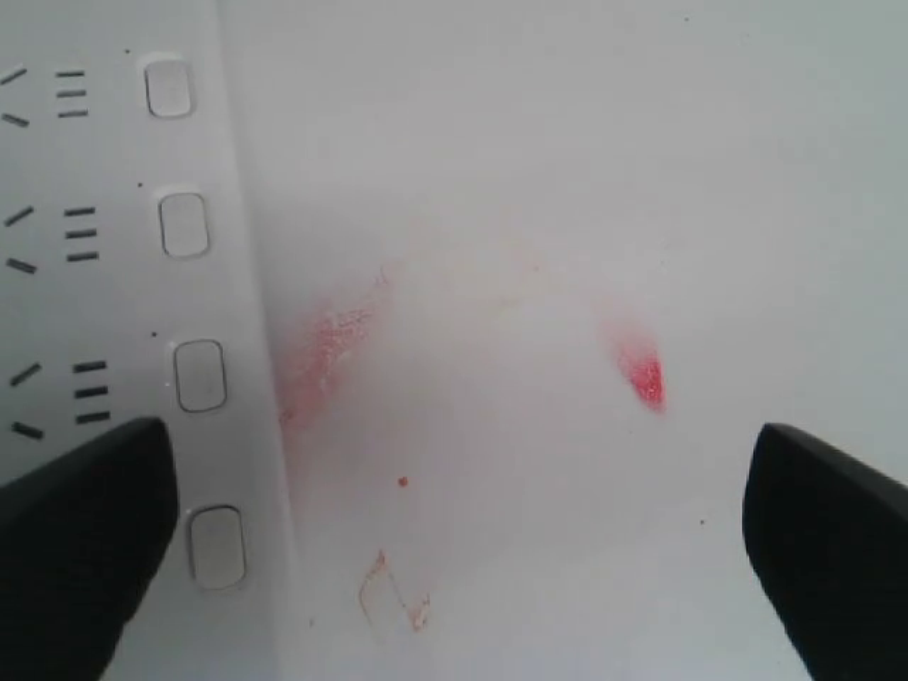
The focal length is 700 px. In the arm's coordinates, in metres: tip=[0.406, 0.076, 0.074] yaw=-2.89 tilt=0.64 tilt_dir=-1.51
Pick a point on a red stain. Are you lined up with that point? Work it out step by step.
Red stain: at (641, 375)
Spot straight below the gripper: (405, 507)
Gap right in the picture ≈ 0.077 m
Gap up in the picture ≈ 0.043 m
Picture right, in the arm's axes = (cos(yaw), sin(yaw)) = (cos(-2.89), sin(-2.89)) = (-0.969, -0.249)
Picture up, in the arm's axes = (-sin(yaw), cos(yaw)) = (0.249, -0.969)
Move = gap right · picture right + gap up · picture up = 0.077 · (-0.969, -0.249) + 0.043 · (0.249, -0.969) = (-0.064, -0.061) m
Goal = tip + move = (0.406, 0.076) + (-0.064, -0.061) = (0.342, 0.015) m
Length of the move = √((-0.064)² + (-0.061)²) = 0.088 m
Lined up (within 0.02 m)? 0.088 ≥ 0.02, so no
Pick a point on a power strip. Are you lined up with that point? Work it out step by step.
Power strip: at (100, 284)
Spot straight below the gripper: (405, 507)
Gap right in the picture ≈ -0.083 m
Gap up in the picture ≈ 0.054 m
Picture right, in the arm's axes = (cos(yaw), sin(yaw)) = (cos(-2.89), sin(-2.89)) = (-0.969, -0.249)
Picture up, in the arm's axes = (-sin(yaw), cos(yaw)) = (0.249, -0.969)
Move = gap right · picture right + gap up · picture up = -0.083 · (-0.969, -0.249) + 0.054 · (0.249, -0.969) = (0.094, -0.032) m
Goal = tip + move = (0.406, 0.076) + (0.094, -0.032) = (0.500, 0.044) m
Length of the move = √(0.094² + (-0.032)²) = 0.099 m
Lined up (within 0.02 m)? 0.099 ≥ 0.02, so no
